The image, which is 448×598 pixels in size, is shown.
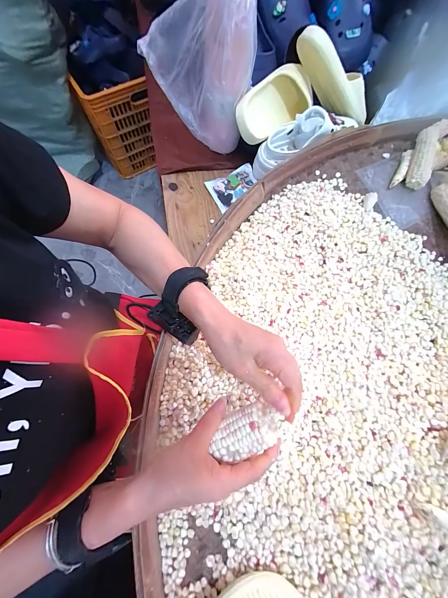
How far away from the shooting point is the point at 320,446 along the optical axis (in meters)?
0.322

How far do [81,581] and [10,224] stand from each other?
0.673 m

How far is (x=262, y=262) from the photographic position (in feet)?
1.331

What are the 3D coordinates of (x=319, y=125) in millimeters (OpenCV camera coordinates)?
(191, -346, 444)

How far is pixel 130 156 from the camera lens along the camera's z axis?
113.6 cm

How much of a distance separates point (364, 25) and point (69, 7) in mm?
1339

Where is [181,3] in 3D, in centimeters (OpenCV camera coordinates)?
(-6.3, -43.1, 32.5)

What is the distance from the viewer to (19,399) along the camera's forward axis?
0.499 ft

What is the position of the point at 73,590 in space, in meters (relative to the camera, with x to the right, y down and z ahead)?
(-0.288, 0.555, 0.425)

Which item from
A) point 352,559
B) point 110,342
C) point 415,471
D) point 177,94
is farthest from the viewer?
point 177,94

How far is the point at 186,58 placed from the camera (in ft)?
1.221

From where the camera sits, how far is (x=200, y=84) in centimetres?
40.2

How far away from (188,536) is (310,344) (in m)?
0.322

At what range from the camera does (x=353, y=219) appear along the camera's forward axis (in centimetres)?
44.0

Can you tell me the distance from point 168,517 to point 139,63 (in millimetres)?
1453

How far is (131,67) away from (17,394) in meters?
1.328

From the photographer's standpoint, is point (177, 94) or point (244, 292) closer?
point (244, 292)

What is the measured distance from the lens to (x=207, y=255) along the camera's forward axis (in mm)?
383

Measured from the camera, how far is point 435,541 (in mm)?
289

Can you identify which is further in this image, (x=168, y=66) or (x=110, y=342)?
(x=168, y=66)

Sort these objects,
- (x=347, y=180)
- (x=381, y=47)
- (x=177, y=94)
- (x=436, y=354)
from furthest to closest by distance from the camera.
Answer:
(x=381, y=47) → (x=347, y=180) → (x=177, y=94) → (x=436, y=354)

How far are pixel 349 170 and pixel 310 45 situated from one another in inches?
9.28

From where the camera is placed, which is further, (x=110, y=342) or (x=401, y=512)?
(x=401, y=512)
